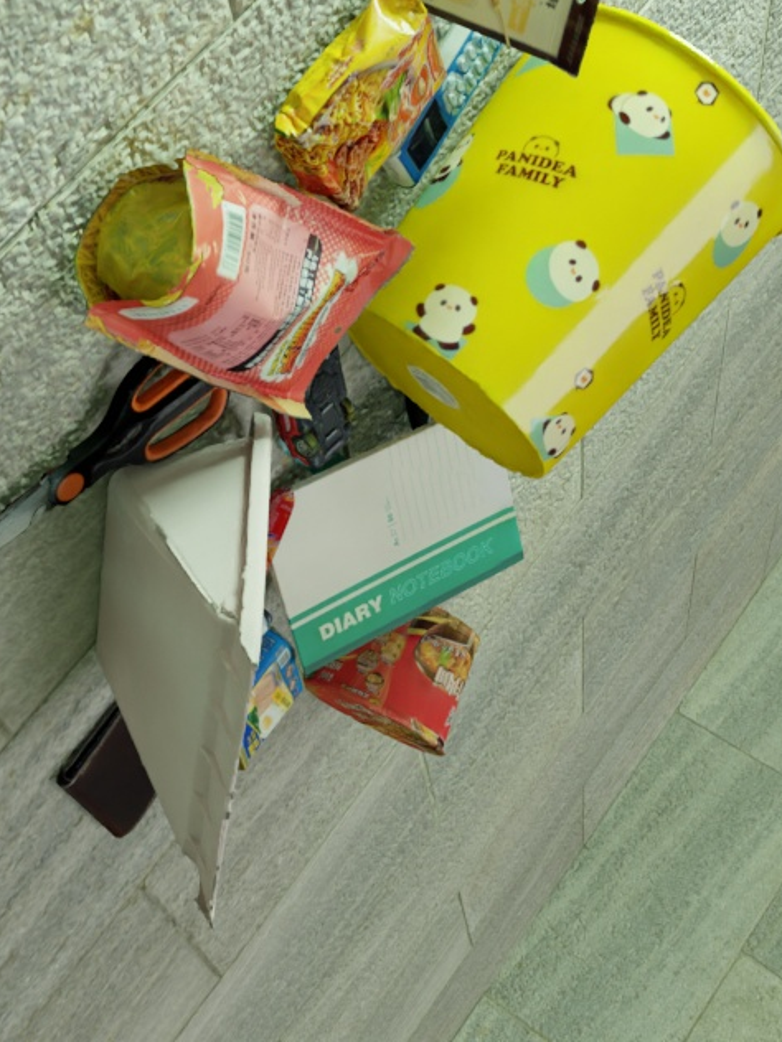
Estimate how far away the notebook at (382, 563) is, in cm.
114.5
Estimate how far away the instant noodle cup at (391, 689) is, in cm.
132.4
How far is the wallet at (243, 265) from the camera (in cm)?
87.9
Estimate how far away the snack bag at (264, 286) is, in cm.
84.0
